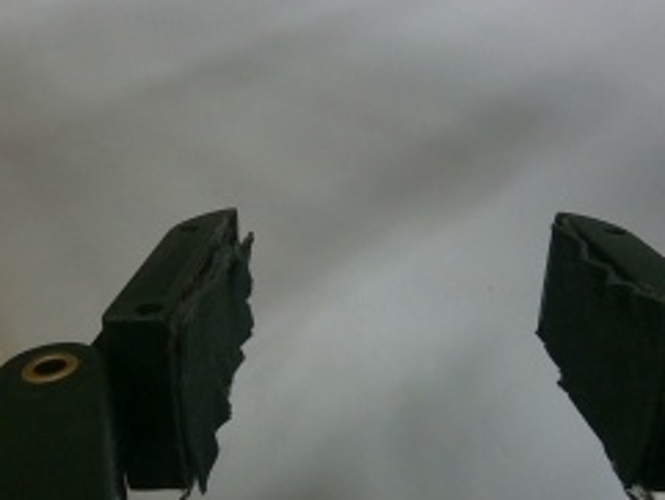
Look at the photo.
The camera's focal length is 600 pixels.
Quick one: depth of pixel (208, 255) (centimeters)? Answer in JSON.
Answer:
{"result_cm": 9.1}
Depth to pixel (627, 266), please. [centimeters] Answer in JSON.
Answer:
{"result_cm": 8.5}
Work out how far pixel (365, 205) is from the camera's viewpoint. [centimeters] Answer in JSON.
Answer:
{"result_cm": 23.1}
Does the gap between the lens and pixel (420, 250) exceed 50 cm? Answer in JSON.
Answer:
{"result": false}
